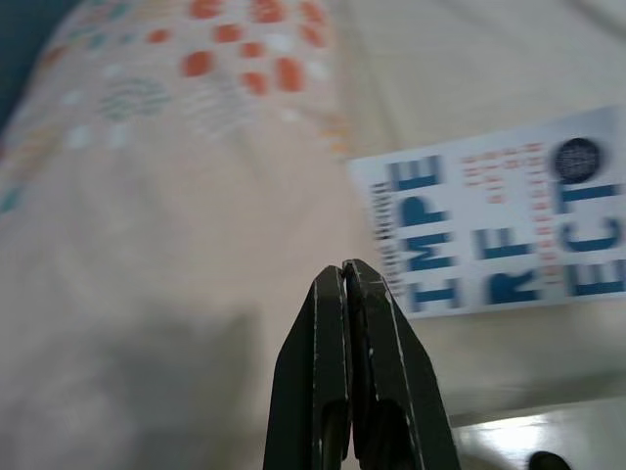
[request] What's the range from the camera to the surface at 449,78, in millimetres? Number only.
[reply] 429
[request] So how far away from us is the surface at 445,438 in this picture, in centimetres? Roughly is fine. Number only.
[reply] 6
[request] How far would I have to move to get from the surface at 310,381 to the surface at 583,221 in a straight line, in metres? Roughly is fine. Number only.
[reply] 0.32
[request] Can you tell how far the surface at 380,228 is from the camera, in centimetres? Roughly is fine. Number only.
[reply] 35
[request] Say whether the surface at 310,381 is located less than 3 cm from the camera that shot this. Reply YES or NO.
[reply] NO
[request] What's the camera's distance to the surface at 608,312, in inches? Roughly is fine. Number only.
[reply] 12
